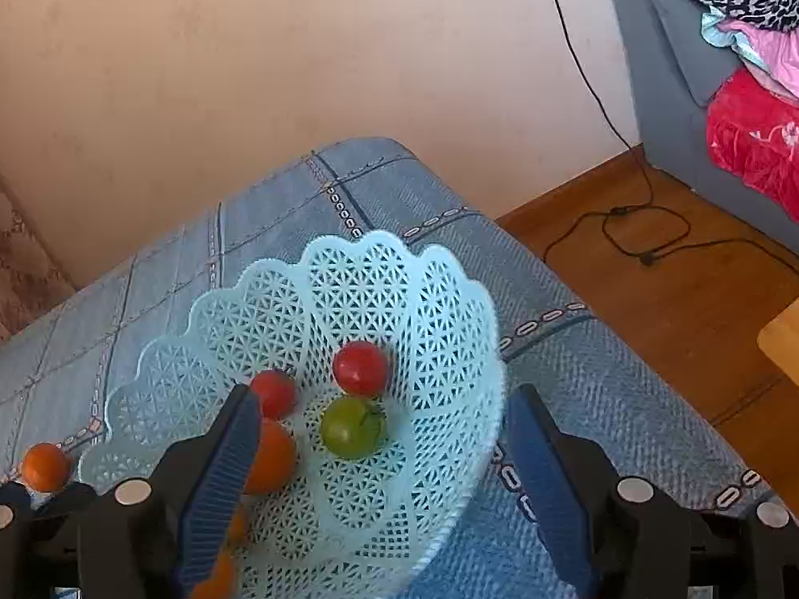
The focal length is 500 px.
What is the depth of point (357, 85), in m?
1.14
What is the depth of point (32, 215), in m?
1.05
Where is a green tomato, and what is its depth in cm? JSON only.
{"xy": [351, 427], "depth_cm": 20.3}
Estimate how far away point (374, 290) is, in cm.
26.0
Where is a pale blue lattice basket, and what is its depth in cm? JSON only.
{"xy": [346, 532], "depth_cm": 19.0}
